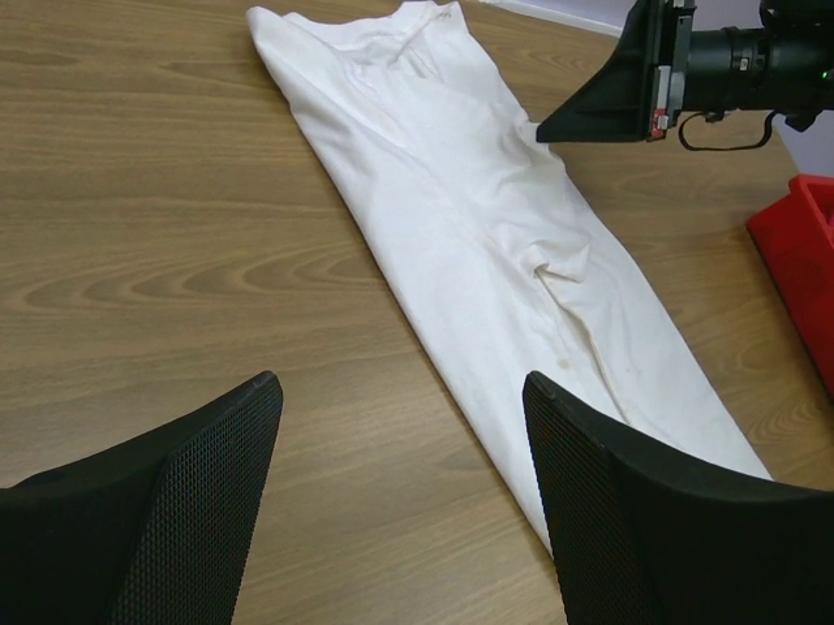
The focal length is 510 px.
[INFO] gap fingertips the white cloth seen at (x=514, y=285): 27.3 centimeters.
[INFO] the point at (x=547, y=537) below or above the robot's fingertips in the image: Below.
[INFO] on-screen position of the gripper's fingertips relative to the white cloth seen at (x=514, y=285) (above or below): Below.
